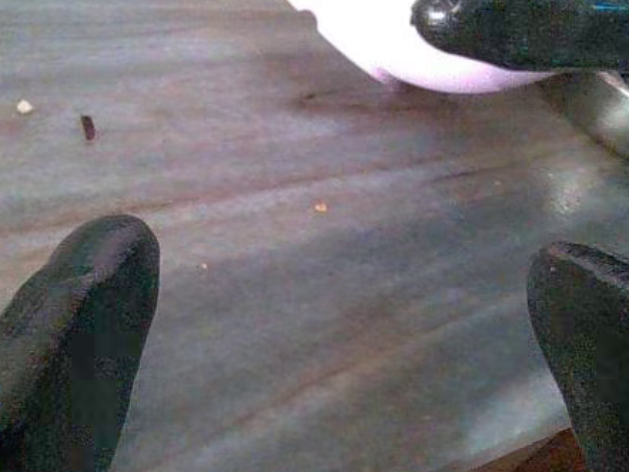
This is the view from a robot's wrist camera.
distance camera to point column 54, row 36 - 18cm
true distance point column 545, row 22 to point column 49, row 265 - 12cm
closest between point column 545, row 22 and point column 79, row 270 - point column 79, row 270
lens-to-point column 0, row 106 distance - 15cm
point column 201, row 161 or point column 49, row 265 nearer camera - point column 49, row 265
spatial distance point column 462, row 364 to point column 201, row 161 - 8cm
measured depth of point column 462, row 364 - 13cm
